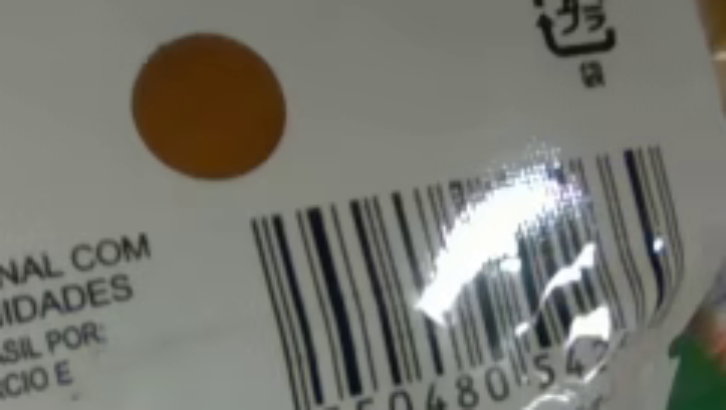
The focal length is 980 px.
1. Suppose someone mistakenly exchanged the positions of the barcode at (477, 302) and the white hex-wrench package at (131, 348). Would the white hex-wrench package at (131, 348) end up on the left or right of the barcode at (477, 302) from this camera's view?
a) left b) right
b)
2. Which direction should the white hex-wrench package at (131, 348) be nudged, left or right, to bring it sideways toward the barcode at (477, 302) in the picture?
a) left b) right
b)
